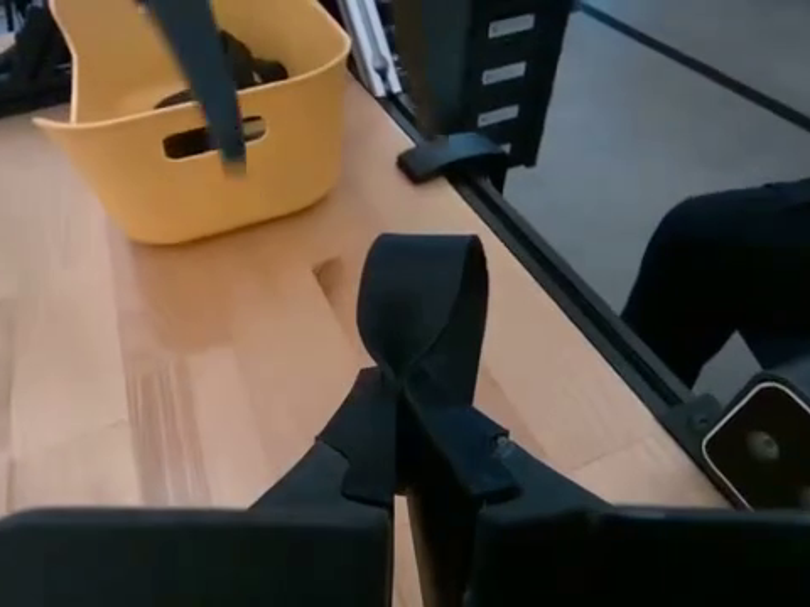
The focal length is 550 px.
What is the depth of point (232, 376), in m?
0.227
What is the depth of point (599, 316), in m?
0.232
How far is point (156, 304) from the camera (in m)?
0.259
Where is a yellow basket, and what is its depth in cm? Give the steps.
Pixel: (198, 161)
Opposite edges: (32, 123), (343, 123)
Apparent size = 343 - 32 = 311 px
Physical size ≈ 13.4 cm
Distance = focal length * physical size / apparent size = 550 * 13.4 / 311 = 23.7 cm
